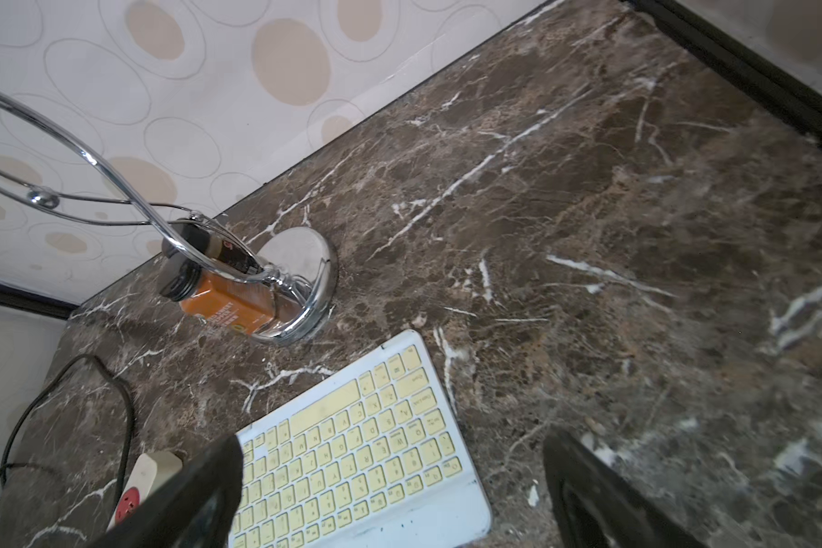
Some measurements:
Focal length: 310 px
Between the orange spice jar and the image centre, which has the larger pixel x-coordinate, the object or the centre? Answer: the centre
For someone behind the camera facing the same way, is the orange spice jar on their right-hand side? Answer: no
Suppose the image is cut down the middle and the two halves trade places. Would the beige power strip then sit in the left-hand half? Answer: no
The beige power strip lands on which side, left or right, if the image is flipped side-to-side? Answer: right
